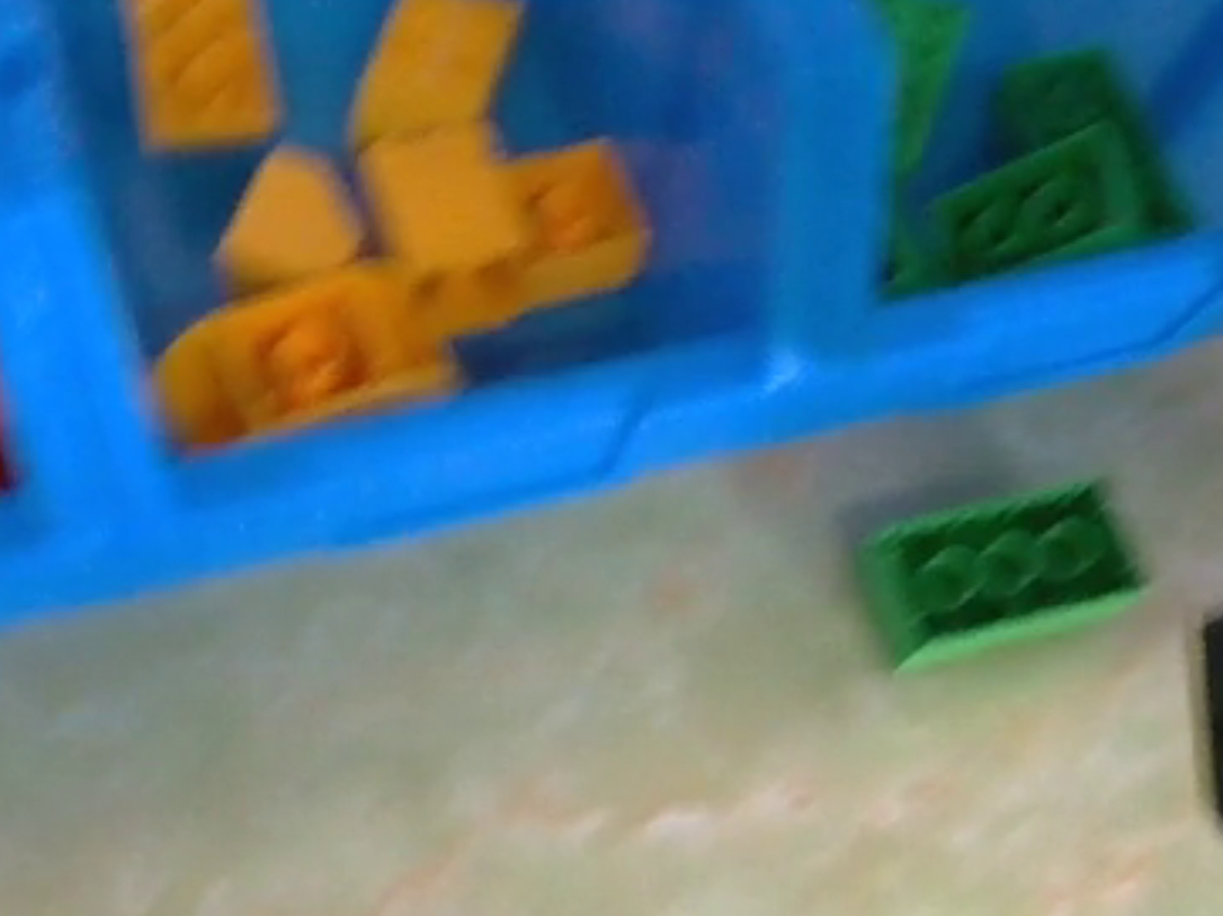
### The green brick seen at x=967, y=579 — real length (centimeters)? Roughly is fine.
I'd say 7 centimeters.

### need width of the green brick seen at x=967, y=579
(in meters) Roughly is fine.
Just about 0.03 meters.

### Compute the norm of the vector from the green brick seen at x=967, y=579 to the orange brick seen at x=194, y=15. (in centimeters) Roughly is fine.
Roughly 25 centimeters in a straight line.

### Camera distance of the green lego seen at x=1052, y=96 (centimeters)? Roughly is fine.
Somewhere near 37 centimeters.

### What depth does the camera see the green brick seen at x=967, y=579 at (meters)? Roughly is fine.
I'd say 0.32 meters.

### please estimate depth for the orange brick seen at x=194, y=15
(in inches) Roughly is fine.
Estimated at 14 inches.

